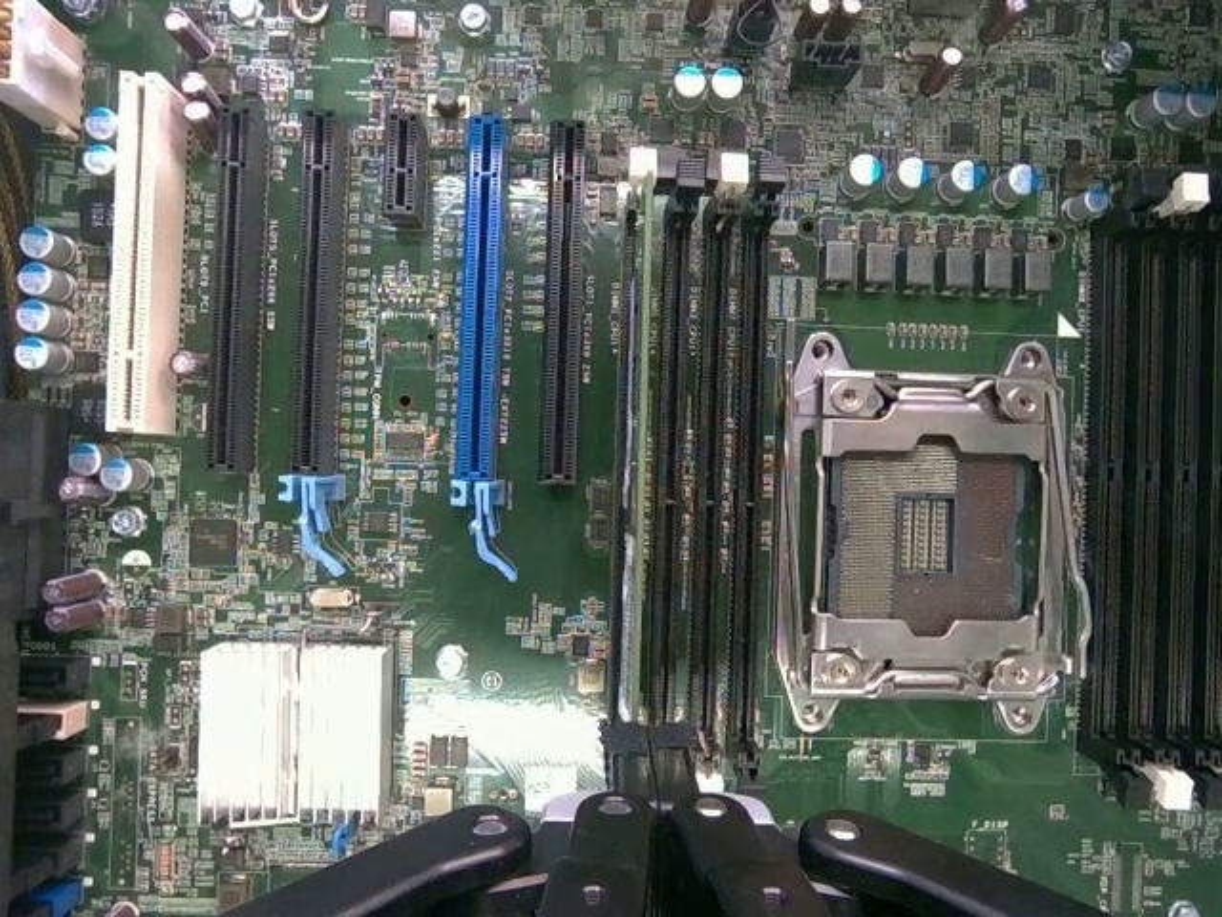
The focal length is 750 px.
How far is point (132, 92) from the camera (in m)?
0.177
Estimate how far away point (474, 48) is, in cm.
19.4
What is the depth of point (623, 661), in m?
0.191
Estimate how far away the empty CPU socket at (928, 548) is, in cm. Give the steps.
Physical size ≈ 8.3 cm
Edge pixels: (922, 699), (935, 376)
Apparent size = √((935 − 922)² + (699 − 376)²) = 323 px
Depth = focal length × physical size ÷ apparent size = 750 × 8.3 ÷ 323 = 19.3 cm
